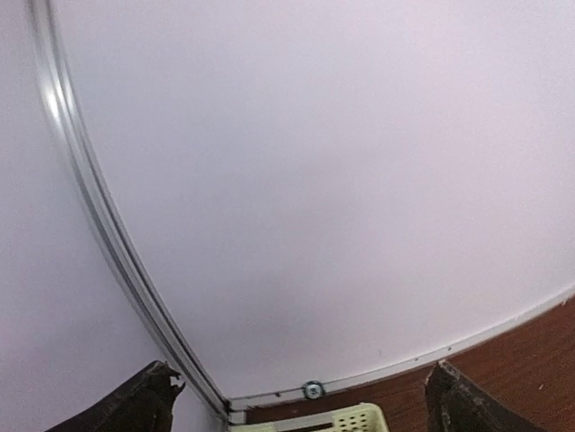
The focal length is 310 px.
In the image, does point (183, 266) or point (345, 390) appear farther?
point (345, 390)

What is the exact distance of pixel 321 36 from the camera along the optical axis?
12.01 inches

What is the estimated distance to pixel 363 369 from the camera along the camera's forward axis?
1.630 ft

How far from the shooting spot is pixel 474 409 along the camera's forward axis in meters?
0.058

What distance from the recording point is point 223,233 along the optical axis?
1.247 ft

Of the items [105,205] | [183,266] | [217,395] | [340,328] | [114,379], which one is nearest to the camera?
[114,379]

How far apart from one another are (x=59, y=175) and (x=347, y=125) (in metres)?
0.350

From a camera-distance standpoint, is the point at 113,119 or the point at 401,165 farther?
the point at 401,165

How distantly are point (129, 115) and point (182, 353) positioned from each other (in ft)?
1.164

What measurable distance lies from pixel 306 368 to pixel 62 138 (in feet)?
1.666

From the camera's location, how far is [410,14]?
29.7cm

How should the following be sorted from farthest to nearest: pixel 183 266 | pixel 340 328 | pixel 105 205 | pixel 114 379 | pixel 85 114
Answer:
pixel 340 328
pixel 183 266
pixel 105 205
pixel 85 114
pixel 114 379

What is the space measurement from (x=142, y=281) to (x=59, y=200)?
6.29 inches

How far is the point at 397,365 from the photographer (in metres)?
0.483

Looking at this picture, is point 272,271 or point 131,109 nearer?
point 131,109

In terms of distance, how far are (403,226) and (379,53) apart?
22.8 cm

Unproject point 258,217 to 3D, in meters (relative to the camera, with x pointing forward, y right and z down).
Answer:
(0.376, -0.036, 0.002)

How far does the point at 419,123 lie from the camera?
0.348m

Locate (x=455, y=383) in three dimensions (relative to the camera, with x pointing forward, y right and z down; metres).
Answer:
(0.071, 0.049, 0.049)

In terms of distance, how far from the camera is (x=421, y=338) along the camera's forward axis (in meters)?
0.481

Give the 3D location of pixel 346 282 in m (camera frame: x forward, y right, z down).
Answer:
(0.422, 0.084, 0.094)

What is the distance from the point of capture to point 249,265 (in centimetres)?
40.0

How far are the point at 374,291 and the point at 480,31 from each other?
0.406 m
